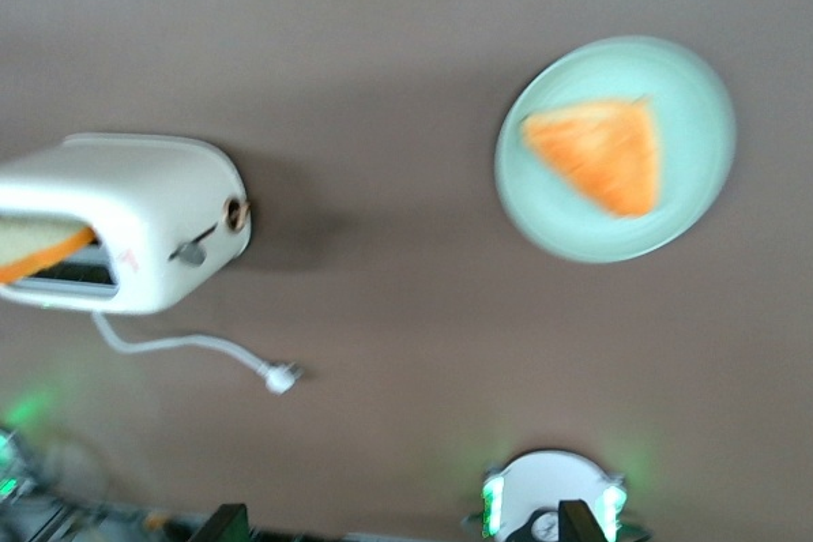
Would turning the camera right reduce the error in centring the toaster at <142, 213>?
no
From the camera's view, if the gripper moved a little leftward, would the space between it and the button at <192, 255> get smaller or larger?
smaller
